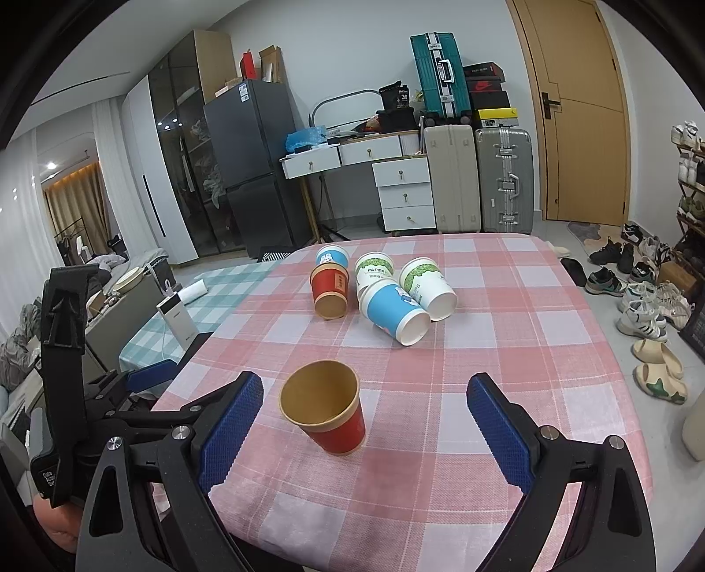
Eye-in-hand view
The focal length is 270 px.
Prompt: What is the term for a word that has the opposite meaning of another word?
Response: An antonym

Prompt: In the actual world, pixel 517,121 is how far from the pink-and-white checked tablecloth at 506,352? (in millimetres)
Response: 1905 mm

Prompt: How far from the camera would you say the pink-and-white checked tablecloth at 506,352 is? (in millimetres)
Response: 319 mm

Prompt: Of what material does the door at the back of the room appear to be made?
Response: The door appears to be made of wood.

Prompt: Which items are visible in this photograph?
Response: Cups, a table, tablecloths, suitcases, a refrigerator, drawers, a door, shoes and a gripper are visible.

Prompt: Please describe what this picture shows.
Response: The picture shows a gripper reaching over a table with a checked cloth and several cups on it, in a room with suitcases, a refrigerator, a door and many shoes.

